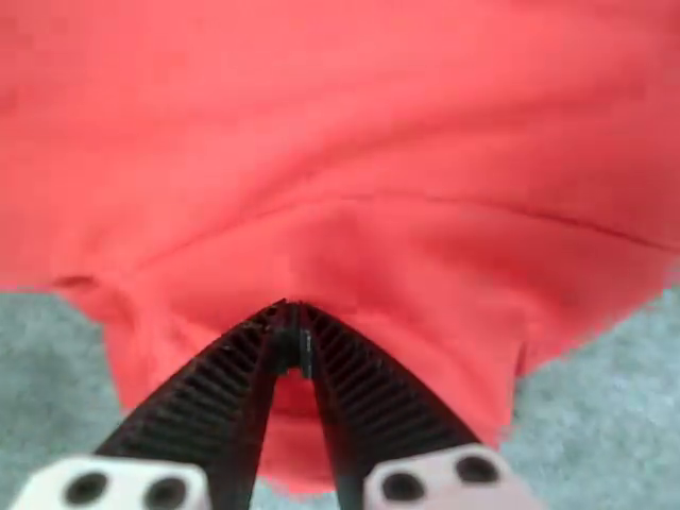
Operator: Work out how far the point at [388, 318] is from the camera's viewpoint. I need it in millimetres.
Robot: Around 141 millimetres
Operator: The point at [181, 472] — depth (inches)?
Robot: Around 2.9 inches
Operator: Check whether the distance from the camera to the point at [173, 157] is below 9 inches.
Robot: Yes
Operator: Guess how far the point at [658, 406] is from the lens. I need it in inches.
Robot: Around 6.3 inches
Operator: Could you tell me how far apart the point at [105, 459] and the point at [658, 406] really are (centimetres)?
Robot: Around 16.6 centimetres
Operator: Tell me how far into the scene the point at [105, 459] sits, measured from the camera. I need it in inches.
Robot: Around 3.1 inches
